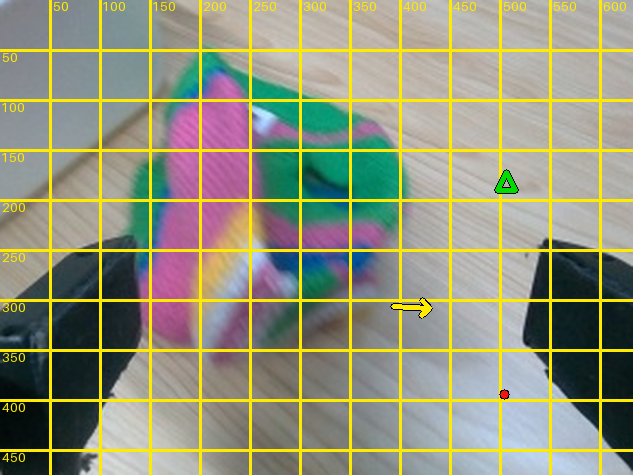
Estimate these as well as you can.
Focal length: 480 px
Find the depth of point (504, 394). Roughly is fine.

roughly 19 cm

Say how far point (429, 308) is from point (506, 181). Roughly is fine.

roughly 9 cm

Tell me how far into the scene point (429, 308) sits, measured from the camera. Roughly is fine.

roughly 21 cm

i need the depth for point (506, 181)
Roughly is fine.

roughly 25 cm

